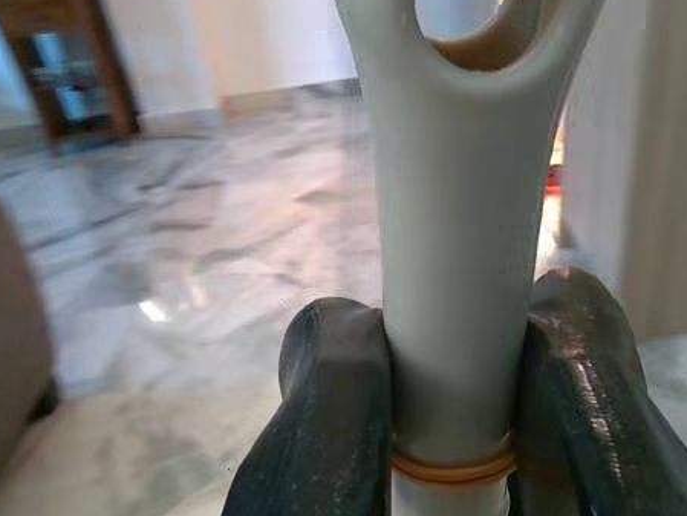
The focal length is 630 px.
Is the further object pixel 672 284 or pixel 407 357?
pixel 672 284

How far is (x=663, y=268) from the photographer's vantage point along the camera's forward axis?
1068mm

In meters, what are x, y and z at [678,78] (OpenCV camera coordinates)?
(0.497, -0.267, 0.901)

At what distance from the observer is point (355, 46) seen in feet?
0.219

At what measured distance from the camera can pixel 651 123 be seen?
36.91 inches

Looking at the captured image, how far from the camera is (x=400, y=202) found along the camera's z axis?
0.073 meters

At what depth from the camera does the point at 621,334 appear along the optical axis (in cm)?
8.3

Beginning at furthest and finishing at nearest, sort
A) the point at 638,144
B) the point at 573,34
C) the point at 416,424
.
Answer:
the point at 638,144, the point at 416,424, the point at 573,34

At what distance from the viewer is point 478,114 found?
6.3 cm

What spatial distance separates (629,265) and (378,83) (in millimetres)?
1122

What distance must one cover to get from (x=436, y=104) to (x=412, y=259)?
0.063 feet

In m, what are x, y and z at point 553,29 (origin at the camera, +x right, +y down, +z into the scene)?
(0.021, -0.023, 0.063)

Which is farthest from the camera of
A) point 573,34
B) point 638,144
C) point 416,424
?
point 638,144

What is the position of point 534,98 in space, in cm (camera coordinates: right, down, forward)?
(2.0, -1.6, 6.4)

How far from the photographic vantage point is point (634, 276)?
3.541ft

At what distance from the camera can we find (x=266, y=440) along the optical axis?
0.229ft

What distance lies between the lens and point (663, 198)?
995 mm

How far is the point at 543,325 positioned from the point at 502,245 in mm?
17

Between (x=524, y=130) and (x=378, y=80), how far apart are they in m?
0.016

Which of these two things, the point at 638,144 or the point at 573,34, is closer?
the point at 573,34

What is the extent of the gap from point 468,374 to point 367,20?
1.76 inches

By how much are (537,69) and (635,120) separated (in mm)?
1014

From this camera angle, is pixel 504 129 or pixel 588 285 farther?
pixel 588 285
